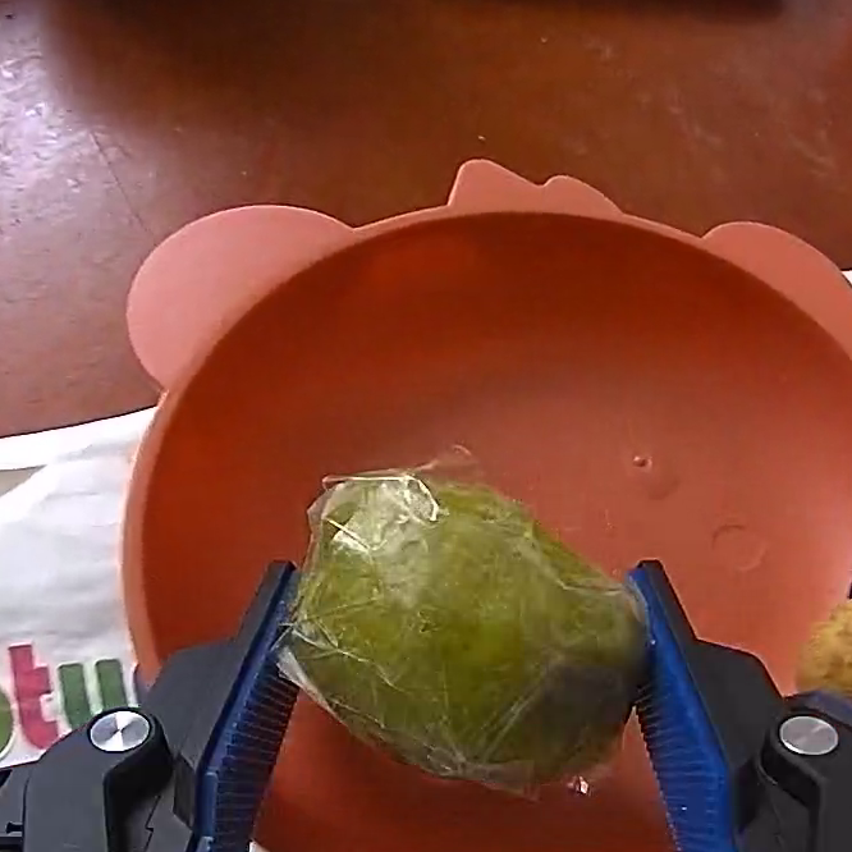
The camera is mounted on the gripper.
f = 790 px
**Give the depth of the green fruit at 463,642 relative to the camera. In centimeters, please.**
8.7

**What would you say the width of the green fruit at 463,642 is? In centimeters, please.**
4.6

